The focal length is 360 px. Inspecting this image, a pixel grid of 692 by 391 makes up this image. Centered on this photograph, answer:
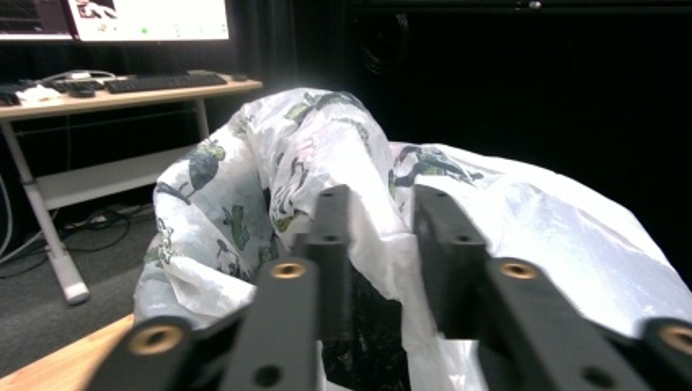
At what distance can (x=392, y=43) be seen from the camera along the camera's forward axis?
1318 millimetres

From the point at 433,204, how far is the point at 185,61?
2.027 metres

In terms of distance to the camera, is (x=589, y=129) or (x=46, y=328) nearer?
(x=589, y=129)

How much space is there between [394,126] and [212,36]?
36.65 inches

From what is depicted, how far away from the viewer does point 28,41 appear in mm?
1277

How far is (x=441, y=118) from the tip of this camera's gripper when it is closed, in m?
1.205

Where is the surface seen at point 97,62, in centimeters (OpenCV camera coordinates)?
(-112.8, -60.7, 158.4)

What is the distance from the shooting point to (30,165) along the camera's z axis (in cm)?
153.5

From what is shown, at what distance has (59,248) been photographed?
1.491 meters

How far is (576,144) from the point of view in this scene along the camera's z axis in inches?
37.06

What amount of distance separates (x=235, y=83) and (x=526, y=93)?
1119 millimetres

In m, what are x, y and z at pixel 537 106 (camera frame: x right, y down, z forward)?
(0.536, -0.254, 0.991)

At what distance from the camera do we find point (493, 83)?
106.8 cm

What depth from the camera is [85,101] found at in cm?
113.3

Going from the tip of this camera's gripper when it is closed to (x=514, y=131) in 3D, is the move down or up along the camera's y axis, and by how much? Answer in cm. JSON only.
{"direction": "up", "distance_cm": 20.5}

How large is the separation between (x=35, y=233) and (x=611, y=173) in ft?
7.195

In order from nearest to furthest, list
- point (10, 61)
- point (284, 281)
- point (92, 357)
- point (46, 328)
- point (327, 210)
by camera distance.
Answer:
point (284, 281) < point (327, 210) < point (92, 357) < point (46, 328) < point (10, 61)

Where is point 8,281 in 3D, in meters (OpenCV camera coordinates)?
(-1.368, 0.341, 1.425)

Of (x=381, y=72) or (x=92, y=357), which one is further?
(x=381, y=72)

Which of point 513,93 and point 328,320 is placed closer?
point 328,320

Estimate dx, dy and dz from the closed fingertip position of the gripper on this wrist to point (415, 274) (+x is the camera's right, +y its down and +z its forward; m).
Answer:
(0.011, 0.016, -0.009)

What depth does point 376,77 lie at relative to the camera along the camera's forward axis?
1.419 meters

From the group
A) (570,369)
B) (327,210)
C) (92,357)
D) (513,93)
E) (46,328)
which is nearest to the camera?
(570,369)

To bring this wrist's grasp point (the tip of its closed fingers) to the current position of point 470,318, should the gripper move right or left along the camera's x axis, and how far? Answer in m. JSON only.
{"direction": "right", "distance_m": 0.020}

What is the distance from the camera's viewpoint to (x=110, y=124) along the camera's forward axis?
1.652 metres

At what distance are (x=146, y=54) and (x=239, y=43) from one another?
45.4cm

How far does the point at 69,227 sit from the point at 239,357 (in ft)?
7.201
